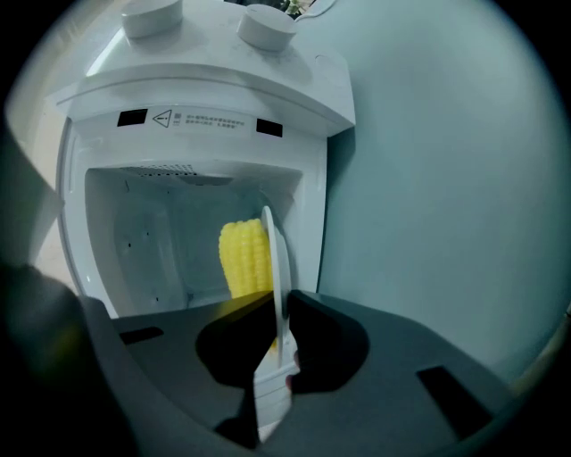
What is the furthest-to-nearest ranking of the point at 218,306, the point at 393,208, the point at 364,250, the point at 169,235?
the point at 169,235 → the point at 364,250 → the point at 393,208 → the point at 218,306

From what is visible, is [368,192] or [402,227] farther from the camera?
[368,192]

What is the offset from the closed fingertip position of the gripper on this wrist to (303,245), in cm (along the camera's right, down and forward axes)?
(2.5, -3.4, 2.9)

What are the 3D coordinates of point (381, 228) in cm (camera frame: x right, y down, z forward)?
(8.3, 0.2, 10.3)

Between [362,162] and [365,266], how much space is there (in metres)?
0.100

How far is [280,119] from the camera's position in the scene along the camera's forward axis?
88 millimetres

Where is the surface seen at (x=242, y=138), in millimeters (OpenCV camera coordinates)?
(-30, -61, 81)

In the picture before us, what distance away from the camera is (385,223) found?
0.099m

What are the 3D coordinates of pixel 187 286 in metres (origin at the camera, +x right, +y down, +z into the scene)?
(-0.242, 0.147, 0.273)

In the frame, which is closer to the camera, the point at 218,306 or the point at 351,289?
the point at 218,306

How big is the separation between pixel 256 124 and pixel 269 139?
0.59 inches

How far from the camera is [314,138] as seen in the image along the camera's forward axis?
0.108 meters

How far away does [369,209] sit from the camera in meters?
0.111

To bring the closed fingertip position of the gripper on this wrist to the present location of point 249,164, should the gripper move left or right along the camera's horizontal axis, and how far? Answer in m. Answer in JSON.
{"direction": "left", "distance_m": 0.021}

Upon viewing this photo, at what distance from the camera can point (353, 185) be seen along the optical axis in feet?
0.405

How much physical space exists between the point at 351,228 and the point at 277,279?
0.297 feet

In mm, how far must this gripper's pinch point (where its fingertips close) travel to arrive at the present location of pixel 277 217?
85

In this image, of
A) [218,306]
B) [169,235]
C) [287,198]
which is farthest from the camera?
[169,235]

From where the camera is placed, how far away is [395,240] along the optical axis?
92mm

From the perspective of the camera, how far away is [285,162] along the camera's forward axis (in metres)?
0.103

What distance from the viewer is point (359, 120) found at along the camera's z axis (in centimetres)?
10.4

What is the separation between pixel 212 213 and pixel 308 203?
22.0 cm

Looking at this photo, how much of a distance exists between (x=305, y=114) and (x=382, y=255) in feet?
0.441

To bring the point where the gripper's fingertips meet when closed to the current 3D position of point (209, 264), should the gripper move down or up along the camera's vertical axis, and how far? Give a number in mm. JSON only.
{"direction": "down", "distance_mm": 36}

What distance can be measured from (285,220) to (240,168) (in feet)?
0.237

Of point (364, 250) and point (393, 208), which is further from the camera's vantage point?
point (364, 250)

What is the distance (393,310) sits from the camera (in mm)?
90
